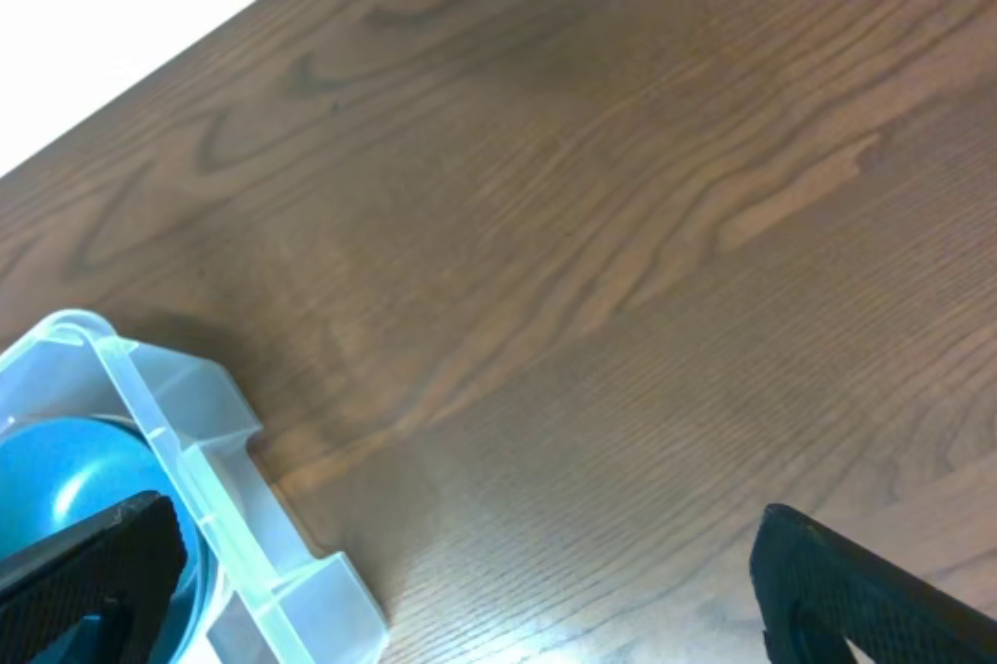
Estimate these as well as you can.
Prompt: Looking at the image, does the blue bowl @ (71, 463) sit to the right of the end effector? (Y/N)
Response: N

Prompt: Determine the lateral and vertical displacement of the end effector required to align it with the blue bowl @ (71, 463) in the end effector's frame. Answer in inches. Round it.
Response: 10 inches to the left, then 7 inches down

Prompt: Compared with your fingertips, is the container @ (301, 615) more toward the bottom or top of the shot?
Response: Bottom

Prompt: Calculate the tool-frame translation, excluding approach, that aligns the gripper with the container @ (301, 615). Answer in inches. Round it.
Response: 3 inches to the left, then 8 inches down

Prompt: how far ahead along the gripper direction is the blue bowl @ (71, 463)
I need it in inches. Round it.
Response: Approximately 10 inches

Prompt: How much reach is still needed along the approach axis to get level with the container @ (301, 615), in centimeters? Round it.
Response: Approximately 15 centimeters

